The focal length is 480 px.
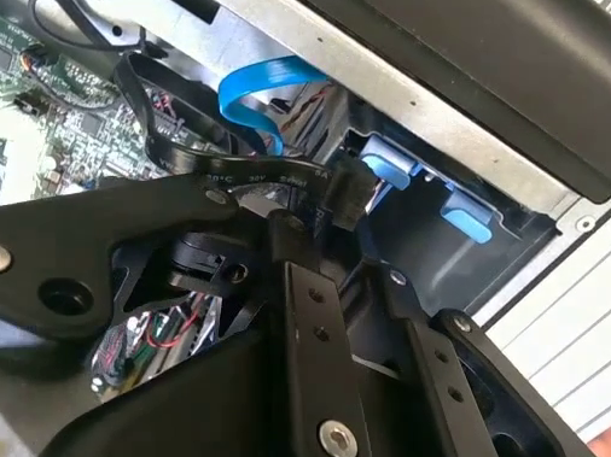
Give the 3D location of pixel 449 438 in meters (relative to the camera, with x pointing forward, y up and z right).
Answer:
(0.074, -0.033, 0.022)

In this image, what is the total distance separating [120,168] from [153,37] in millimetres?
83

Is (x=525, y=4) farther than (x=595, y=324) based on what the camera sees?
No

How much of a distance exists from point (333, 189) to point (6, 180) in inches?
11.20

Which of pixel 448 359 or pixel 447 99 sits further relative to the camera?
pixel 447 99

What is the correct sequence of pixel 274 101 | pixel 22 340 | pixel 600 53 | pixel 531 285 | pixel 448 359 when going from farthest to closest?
pixel 274 101, pixel 531 285, pixel 600 53, pixel 448 359, pixel 22 340

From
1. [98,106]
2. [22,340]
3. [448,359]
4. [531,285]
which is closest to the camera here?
[22,340]

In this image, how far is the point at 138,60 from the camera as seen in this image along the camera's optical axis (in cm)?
26.7

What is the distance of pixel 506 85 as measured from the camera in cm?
11.8

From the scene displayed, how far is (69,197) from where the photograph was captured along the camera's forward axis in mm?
88

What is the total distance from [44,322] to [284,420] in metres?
0.04

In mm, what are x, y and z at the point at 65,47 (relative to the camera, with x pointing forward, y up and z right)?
(277, 106, -140)

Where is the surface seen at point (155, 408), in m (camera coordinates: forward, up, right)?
(0.065, -0.025, -0.021)

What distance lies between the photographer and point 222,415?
7.0cm

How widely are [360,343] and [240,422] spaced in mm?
52

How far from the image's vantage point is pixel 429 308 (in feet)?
0.61

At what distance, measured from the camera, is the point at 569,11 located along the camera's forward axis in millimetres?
114

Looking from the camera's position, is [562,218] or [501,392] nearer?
[501,392]

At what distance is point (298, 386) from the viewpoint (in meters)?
0.07

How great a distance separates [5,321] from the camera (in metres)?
0.06

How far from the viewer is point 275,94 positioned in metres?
0.19

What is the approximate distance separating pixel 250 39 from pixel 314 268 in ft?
0.37

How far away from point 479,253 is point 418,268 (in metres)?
0.04
